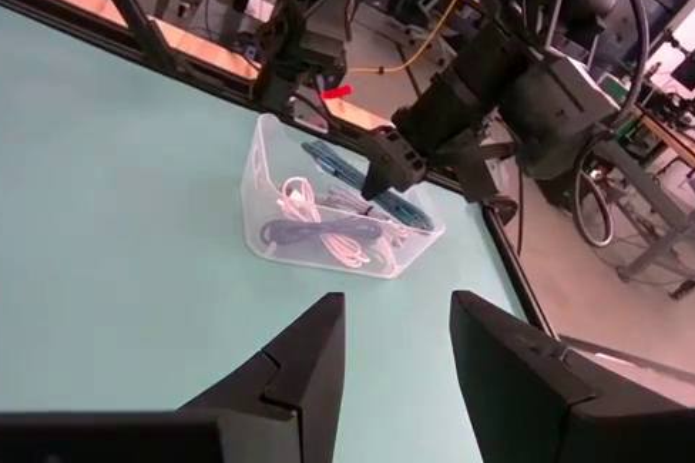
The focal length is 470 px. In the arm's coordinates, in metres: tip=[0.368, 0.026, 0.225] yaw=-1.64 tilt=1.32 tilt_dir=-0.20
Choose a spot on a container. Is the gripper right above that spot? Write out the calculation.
Container: pixel (315, 227)
Where the gripper would land: below the picture
Gap right in the picture: about 0.025 m
Gap up in the picture: about 0.266 m
Picture right, in the arm's axes = (cos(yaw), sin(yaw)) = (cos(-1.64), sin(-1.64)) = (-0.069, -0.998)
Picture up, in the arm's axes = (-sin(yaw), cos(yaw)) = (0.998, -0.069)
Move = gap right * picture right + gap up * picture up = 0.025 * (-0.069, -0.998) + 0.266 * (0.998, -0.069) = (0.264, -0.043) m
Goal = tip + move = (0.368, 0.026) + (0.264, -0.043) = (0.632, -0.017) m
Distance to move = sqrt(0.264^2 + (-0.043)^2) = 0.267 m
Lined up (within 0.02 m)? 0.267 >= 0.02, so no
